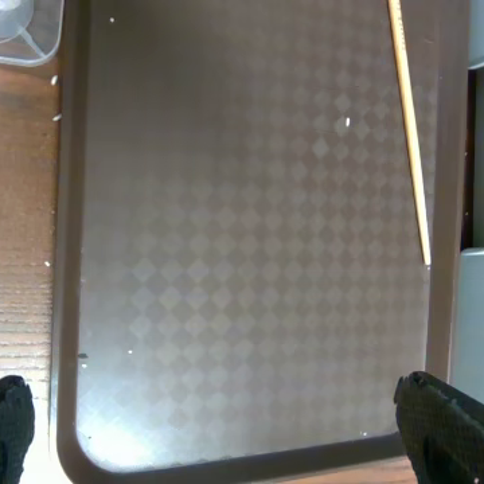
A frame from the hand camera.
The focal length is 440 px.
What's the distance from the claw tips to the brown serving tray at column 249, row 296?
Approx. 8.0 inches.
